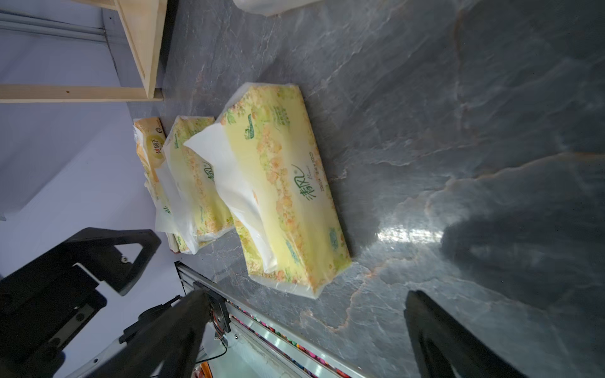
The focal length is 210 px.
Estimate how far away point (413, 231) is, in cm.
11.5
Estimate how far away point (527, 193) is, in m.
0.08
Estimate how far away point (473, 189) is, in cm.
9.3
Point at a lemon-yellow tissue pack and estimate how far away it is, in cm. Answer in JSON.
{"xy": [259, 146], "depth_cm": 12.5}
